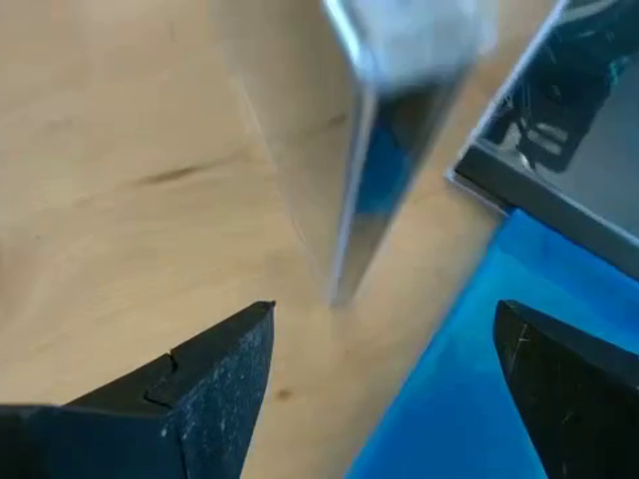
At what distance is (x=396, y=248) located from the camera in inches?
6.13

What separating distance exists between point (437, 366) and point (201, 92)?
0.13 m

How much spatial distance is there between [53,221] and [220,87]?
8.0 cm

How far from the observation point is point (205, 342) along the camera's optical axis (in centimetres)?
8.0

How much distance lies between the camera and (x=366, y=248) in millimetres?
156

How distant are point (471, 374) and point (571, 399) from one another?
64mm

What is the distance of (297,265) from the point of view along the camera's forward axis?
15.4cm

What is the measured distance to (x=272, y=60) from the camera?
0.574 feet

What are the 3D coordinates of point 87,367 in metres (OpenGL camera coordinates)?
(-0.078, -0.043, -0.145)

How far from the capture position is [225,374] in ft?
0.24

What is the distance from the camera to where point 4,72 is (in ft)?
0.57

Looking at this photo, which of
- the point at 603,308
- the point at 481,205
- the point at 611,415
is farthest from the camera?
the point at 481,205

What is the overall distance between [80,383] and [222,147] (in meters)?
0.10

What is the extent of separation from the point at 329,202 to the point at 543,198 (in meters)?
0.08

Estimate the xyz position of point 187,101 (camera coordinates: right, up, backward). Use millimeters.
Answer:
(-52, 54, -170)

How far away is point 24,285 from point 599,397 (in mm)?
170

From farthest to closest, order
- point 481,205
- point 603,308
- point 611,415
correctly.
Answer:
point 481,205 → point 603,308 → point 611,415

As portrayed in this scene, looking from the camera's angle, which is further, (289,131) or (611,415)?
(289,131)

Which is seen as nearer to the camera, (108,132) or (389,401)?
(389,401)

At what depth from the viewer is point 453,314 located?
14.3cm

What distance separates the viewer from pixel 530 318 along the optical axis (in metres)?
0.09

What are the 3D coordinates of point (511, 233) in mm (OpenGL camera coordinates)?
(66, 2, -145)

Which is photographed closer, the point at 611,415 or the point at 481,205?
the point at 611,415
